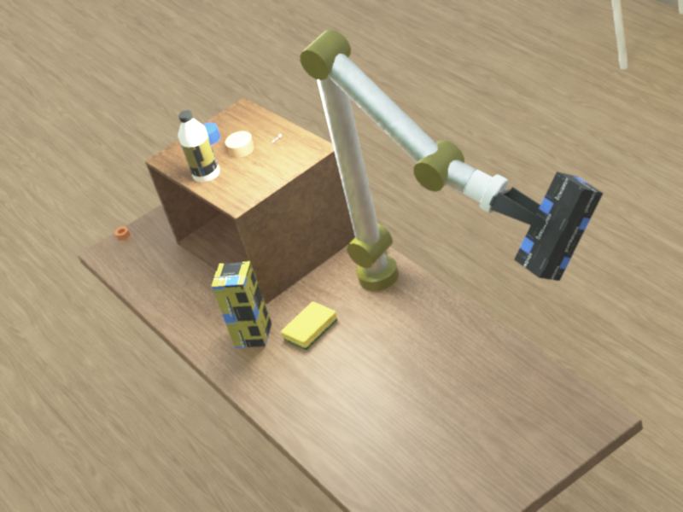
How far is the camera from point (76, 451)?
4.204 m

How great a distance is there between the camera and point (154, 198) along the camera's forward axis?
5093 millimetres

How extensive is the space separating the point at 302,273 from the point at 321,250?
0.228ft

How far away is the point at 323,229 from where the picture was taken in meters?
3.316

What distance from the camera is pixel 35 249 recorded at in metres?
5.022

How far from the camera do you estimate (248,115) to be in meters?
3.434

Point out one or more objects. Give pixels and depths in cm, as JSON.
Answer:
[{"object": "bottle", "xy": [197, 148], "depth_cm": 320.9}, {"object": "cylinder", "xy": [240, 144], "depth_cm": 329.2}]

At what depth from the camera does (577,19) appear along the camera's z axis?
535.1cm

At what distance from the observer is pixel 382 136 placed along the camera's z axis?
5.062m

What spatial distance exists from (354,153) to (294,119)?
2.284 metres

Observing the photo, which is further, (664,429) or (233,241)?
(664,429)

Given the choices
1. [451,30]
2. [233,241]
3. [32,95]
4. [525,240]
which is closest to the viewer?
[525,240]

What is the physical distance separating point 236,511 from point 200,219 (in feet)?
2.796

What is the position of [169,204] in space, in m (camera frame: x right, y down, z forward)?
(-0.414, -0.124, 3.467)

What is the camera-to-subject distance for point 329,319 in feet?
10.402

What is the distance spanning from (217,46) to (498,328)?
9.966 feet

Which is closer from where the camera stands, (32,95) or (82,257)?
(82,257)

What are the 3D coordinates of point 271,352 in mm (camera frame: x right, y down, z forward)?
(-153, 211, 3166)
